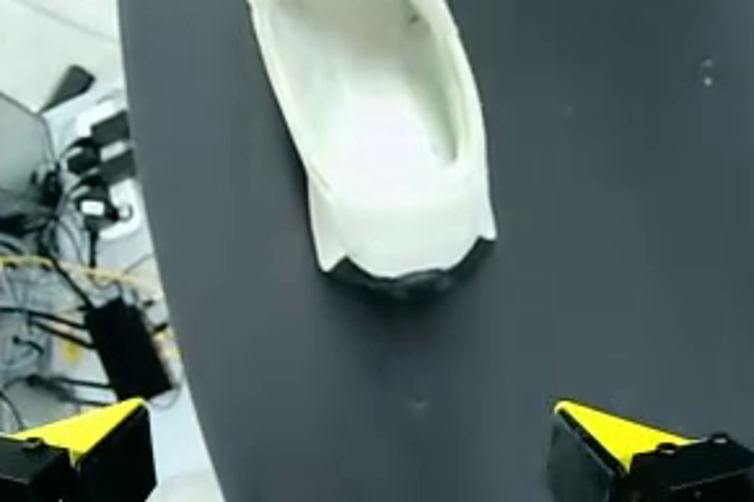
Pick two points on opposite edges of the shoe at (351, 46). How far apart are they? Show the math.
Real size ≈ 7.9 cm
Edge pixels: (268, 69), (453, 19)
Apparent size = √((453 − 268)² + (69 − 19)²) = 192 px
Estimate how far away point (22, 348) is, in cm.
91.8
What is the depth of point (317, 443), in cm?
27.5
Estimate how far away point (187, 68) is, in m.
0.32
